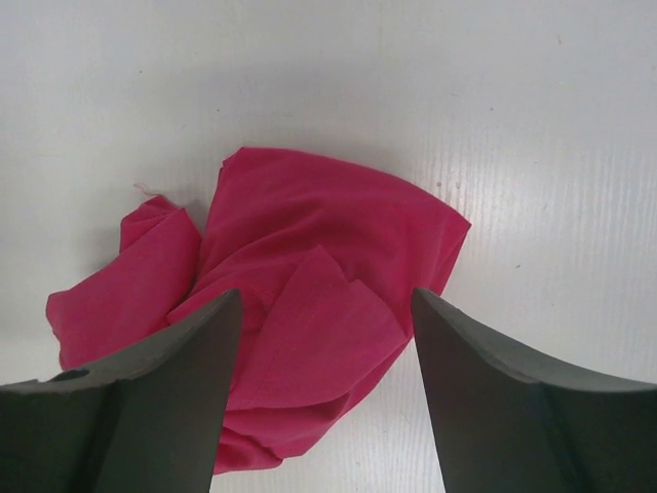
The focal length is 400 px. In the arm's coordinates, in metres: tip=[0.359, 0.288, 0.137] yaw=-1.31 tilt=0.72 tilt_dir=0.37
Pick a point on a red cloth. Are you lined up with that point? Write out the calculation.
Red cloth: pixel (324, 241)
Spot straight below the gripper: (337, 270)
Gap right in the picture ≈ -0.007 m
Gap up in the picture ≈ 0.012 m
Picture right, in the arm's axes = (cos(yaw), sin(yaw)) = (cos(-1.31), sin(-1.31)) = (0.258, -0.966)
Picture up, in the arm's axes = (-sin(yaw), cos(yaw)) = (0.966, 0.258)
Move = gap right × picture right + gap up × picture up = -0.007 × (0.258, -0.966) + 0.012 × (0.966, 0.258) = (0.010, 0.010) m
Target = tip + move = (0.359, 0.288) + (0.010, 0.010) = (0.369, 0.298) m
Length of the move = √(0.010² + 0.010²) = 0.014 m
Lined up (within 0.02 m)? 0.014 < 0.02, so yes
